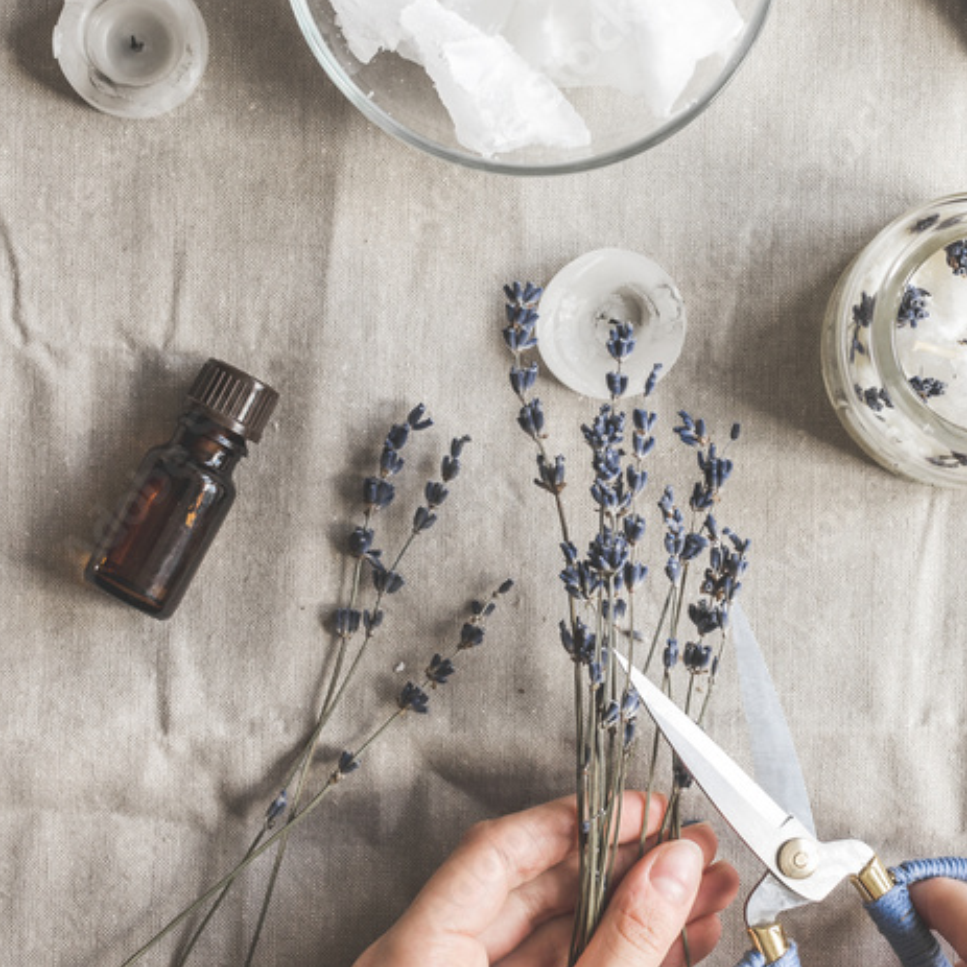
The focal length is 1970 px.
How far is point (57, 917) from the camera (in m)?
0.507
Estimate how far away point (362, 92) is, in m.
0.490
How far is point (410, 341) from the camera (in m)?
0.509
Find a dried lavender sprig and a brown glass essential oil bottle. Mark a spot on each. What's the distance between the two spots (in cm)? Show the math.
Dried lavender sprig: pixel (339, 679), depth: about 50.7 cm
Brown glass essential oil bottle: pixel (182, 493), depth: about 49.3 cm
Gap across the image: about 6.0 cm
Depth gap = 50.7 - 49.3 = 1.4 cm
Straight-line distance = sqrt(gap across the image^2 + depth gap^2) = sqrt(6.0^2 + 1.4^2) = 6.2 cm
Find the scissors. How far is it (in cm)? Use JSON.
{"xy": [780, 959], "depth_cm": 47.2}
